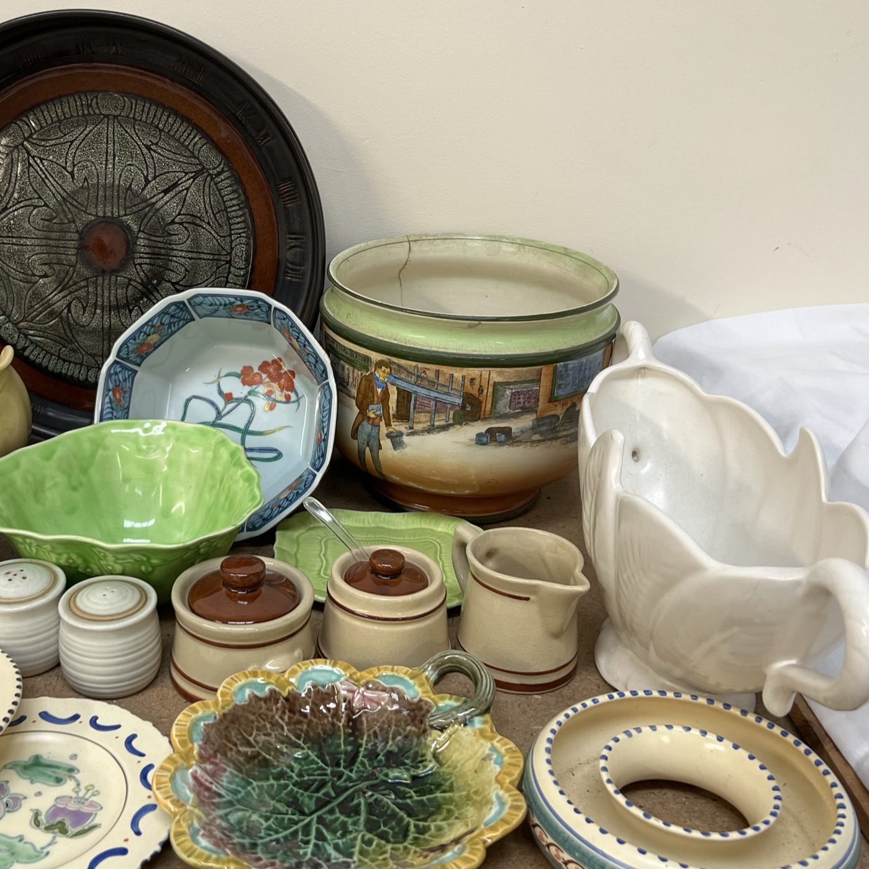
Of the surface at (570,268) and the majolica green leaf dish at (339,780), the one farther from the camera is the surface at (570,268).
The depth of the large dark ceramic charger at (86,195) is 114.7 cm.
Looking through the camera, the green cabbage leaf bowl at (122,499) is about 110.0 cm away.
Straight-line distance, the large dark ceramic charger at (86,195) to the majolica green leaf dish at (339,780): 53.8 cm.
Looking through the camera, the surface at (677,115) is about 115.4 cm away.
The range from the camera to the surface at (825,247) is 121.0 cm.
